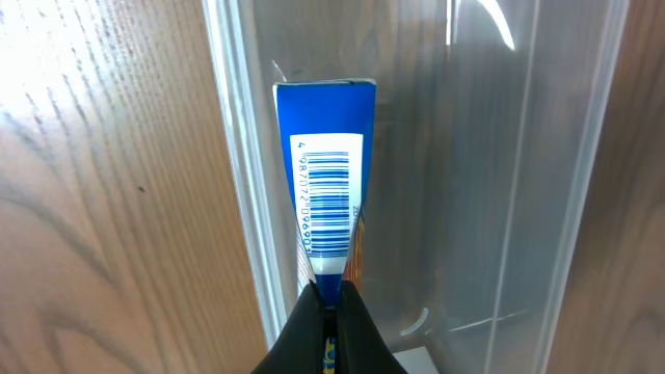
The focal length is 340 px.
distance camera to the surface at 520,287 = 0.291 m
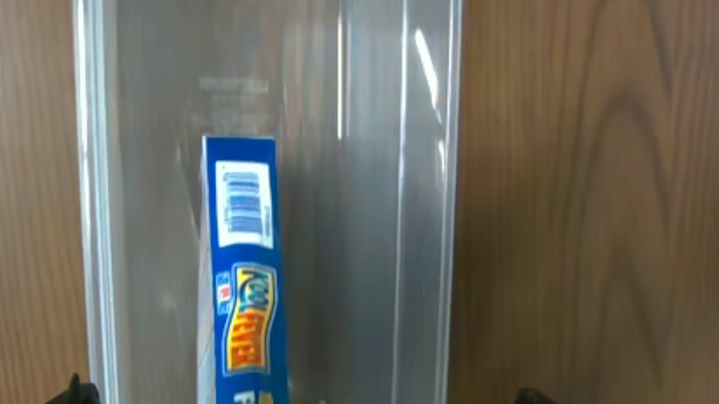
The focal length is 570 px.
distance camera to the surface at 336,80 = 0.300 m
